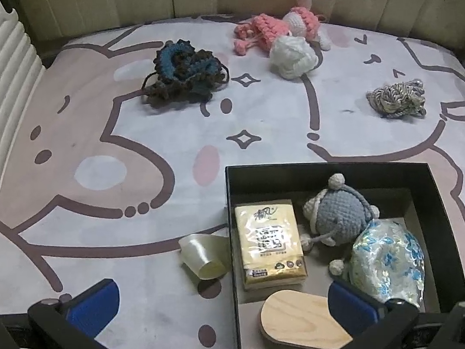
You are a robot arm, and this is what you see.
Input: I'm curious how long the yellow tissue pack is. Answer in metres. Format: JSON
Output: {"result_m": 0.074}
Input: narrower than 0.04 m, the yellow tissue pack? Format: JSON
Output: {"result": false}
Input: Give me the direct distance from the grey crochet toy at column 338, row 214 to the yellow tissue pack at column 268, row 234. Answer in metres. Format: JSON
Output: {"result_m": 0.061}
